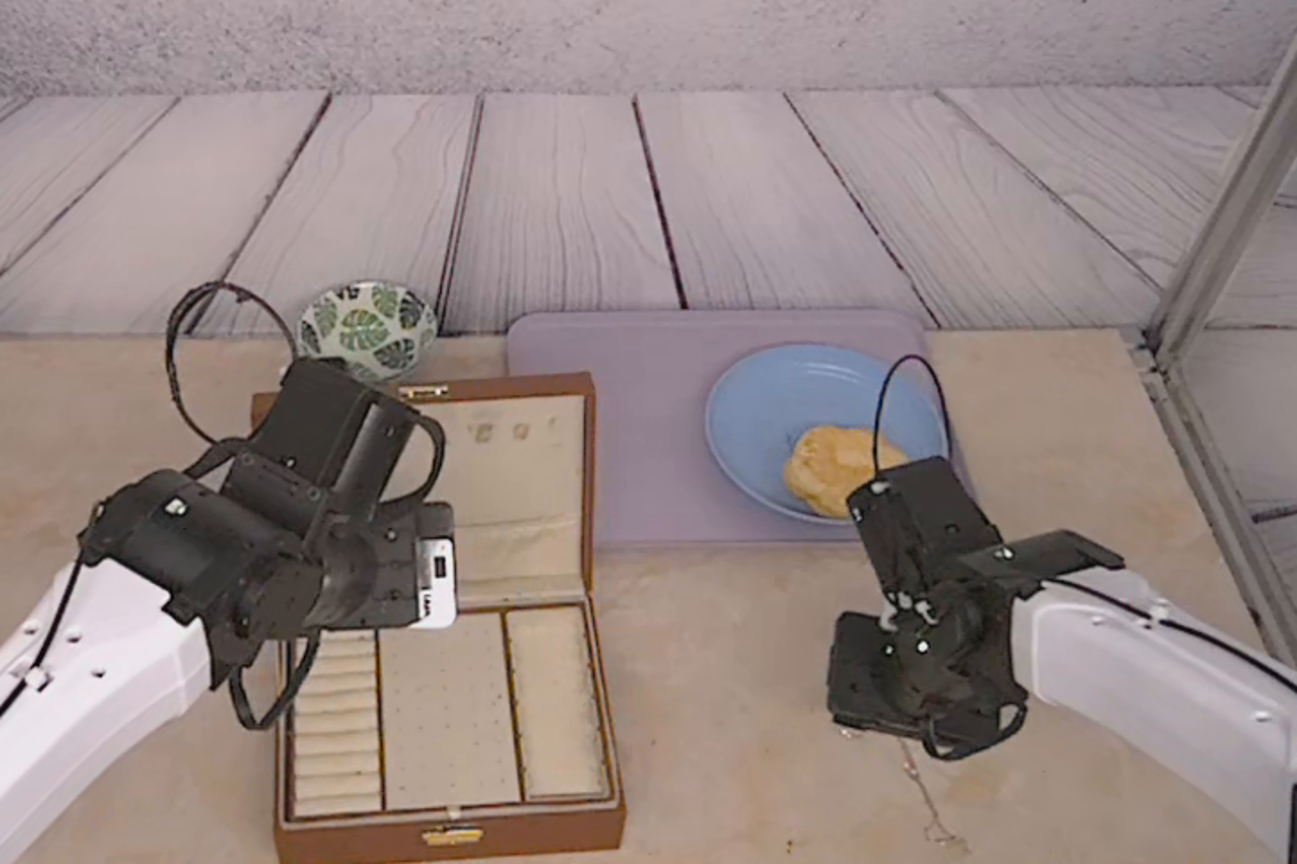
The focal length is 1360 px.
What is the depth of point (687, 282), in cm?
122.8
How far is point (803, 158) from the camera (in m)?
1.123
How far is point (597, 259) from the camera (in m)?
1.205
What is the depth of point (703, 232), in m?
1.180
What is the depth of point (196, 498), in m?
0.571
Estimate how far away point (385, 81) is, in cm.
106.8
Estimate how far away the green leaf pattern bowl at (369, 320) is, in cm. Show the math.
Endpoints: (308, 296), (430, 344)
Physical span: about 11.7 cm
Span in pixels = sqrt((430 - 308)^2 + (344 - 296)^2) = 131 px
Depth = focal length * physical span / span in pixels = 1360 * 11.7 / 131 = 121.5 cm
